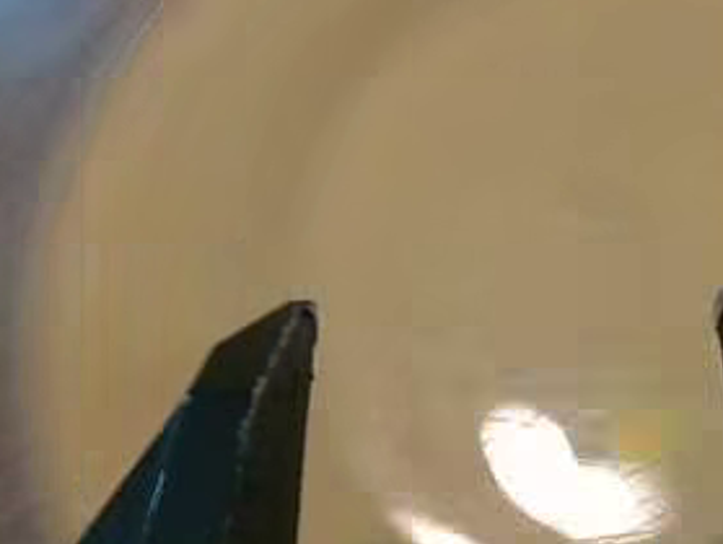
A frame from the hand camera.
In this image, which is closer: the spot at (706, 255) or the spot at (390, 133)? Reply in plain English.
Answer: Going with the spot at (706, 255).
In this image, which is closer: the spot at (304, 356) or the spot at (586, 268)? Reply in plain English.
Answer: Going with the spot at (304, 356).
In this picture, how far from the camera is the spot at (291, 182)? Reply in plain English.
Answer: Around 18.2 cm.
Less than 40 cm between the lens and the spot at (579, 136)? Return a boolean.
Answer: true
